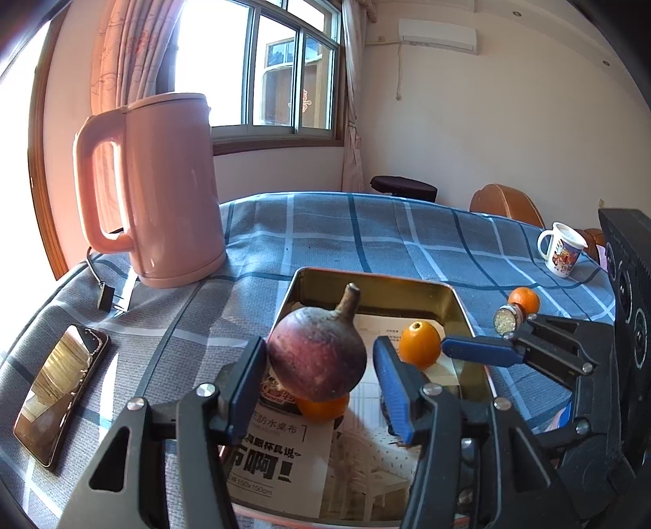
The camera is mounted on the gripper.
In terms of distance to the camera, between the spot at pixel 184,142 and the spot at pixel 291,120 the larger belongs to the spot at pixel 291,120.
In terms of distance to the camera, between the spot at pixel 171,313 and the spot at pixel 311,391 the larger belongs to the spot at pixel 171,313.
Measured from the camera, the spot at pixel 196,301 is twenty-four centimetres away.
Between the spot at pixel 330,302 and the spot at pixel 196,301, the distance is fourteen centimetres.
